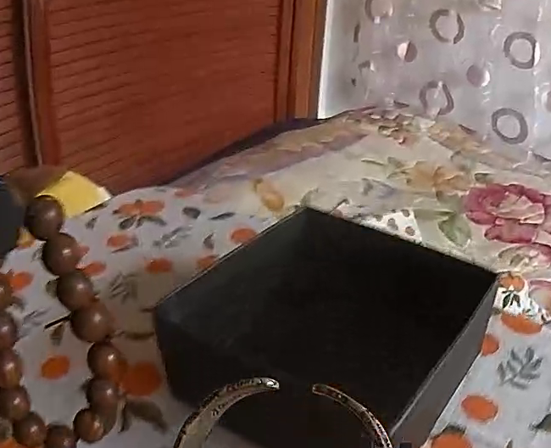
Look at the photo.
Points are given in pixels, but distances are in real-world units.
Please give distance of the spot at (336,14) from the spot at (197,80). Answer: ~133.5 cm.
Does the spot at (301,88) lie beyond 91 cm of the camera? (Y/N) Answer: Y.
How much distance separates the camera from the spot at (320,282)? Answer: ~32.2 cm.
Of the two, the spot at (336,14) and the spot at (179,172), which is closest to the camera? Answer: The spot at (179,172).
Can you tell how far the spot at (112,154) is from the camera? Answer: ~104.5 cm.
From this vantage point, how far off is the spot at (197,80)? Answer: ~117.5 cm.
